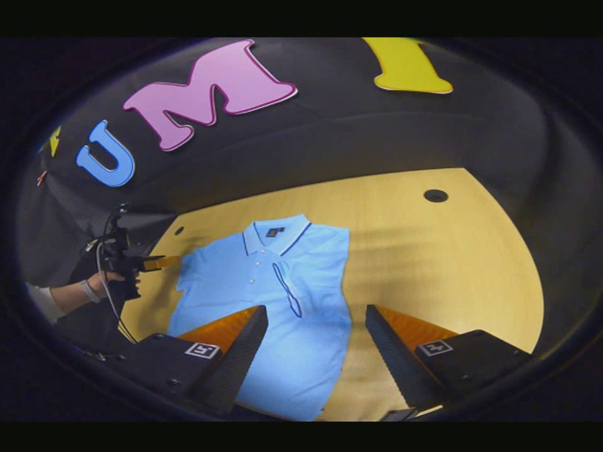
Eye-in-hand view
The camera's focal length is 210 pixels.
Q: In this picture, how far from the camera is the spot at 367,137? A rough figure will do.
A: 44 centimetres.
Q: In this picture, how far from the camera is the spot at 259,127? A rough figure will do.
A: 43 centimetres.
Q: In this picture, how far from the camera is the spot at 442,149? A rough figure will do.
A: 42 centimetres.
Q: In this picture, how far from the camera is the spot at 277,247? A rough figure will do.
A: 44 centimetres.
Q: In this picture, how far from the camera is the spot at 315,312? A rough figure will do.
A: 31 centimetres.
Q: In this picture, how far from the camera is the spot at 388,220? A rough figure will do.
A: 41 centimetres.
